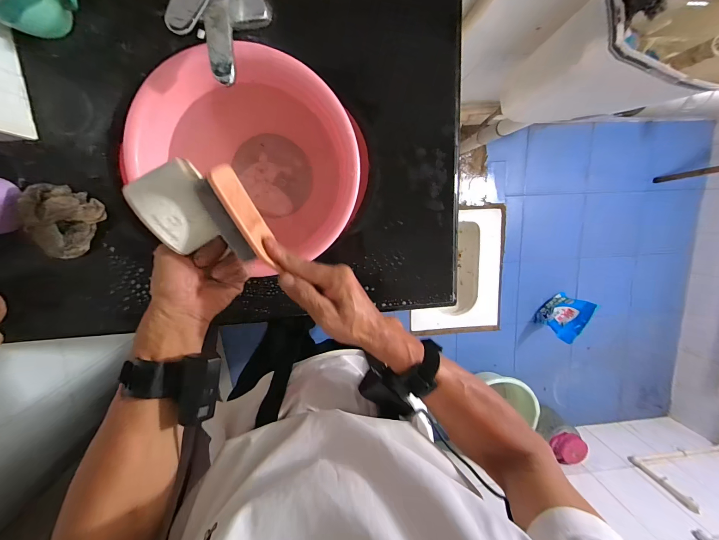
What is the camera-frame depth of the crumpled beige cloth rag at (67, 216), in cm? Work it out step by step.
Edge pixels: (18, 216), (107, 216)
True span parallel to the image plane ≈ 12.7 cm
Span in the image = 107 - 18 = 89 px
Focal length ≈ 300 px
Depth = focal length * true span / span in the image = 300 * 12.7 / 89 = 42.8 cm
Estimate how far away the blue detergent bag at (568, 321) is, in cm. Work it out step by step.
Edge pixels: (545, 301), (585, 327)
True span parallel to the image plane ≈ 21.0 cm
Span in the image = sqrt((585 - 545)^2 + (327 - 301)^2) = 48 px
Depth = focal length * true span / span in the image = 300 * 21.0 / 48 = 131.2 cm
